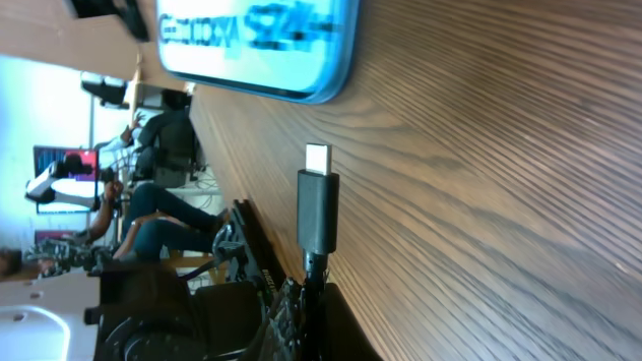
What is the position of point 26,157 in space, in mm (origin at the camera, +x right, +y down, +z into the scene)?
(-2592, -206, 2861)

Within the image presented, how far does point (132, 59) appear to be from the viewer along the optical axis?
24.73 inches

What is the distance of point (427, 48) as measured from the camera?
8.25 inches

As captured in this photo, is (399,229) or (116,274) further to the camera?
(116,274)

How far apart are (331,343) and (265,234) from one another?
0.339 metres

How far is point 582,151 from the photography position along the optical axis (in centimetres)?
14.1

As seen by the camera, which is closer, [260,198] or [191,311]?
[191,311]

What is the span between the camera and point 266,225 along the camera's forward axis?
0.391m

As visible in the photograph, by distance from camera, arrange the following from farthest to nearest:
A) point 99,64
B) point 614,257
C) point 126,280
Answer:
1. point 99,64
2. point 126,280
3. point 614,257

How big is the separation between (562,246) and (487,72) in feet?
0.309

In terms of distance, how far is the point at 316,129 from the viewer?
1.021 ft

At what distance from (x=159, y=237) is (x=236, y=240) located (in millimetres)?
1415

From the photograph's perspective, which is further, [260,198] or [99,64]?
[99,64]

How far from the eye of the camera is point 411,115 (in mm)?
218

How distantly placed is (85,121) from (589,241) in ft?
12.377

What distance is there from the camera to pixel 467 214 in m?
0.183

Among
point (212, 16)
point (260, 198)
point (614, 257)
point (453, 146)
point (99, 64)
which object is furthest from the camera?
point (99, 64)

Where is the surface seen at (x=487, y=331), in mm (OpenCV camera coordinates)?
(86, 78, 171)

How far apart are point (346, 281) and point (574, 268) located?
158 mm

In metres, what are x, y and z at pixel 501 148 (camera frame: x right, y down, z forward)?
(0.093, -0.016, 0.169)

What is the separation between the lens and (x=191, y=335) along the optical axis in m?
0.254

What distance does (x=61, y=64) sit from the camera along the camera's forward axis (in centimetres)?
56.8

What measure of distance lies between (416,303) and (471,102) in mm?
126
